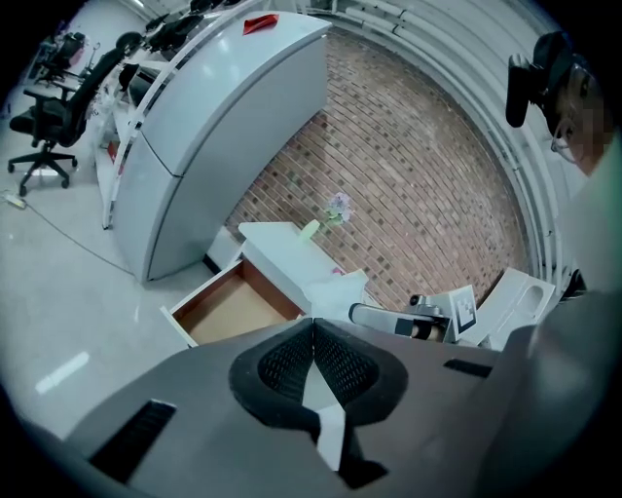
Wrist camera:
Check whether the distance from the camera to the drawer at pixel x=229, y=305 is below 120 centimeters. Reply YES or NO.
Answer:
YES
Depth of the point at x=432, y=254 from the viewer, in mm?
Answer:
967 millimeters
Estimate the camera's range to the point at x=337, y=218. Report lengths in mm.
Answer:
774 millimeters
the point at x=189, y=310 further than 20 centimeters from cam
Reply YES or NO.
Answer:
YES
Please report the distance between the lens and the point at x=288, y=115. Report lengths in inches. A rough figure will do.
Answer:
25 inches
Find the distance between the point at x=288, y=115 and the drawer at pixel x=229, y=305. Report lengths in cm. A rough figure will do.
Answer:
98 centimeters
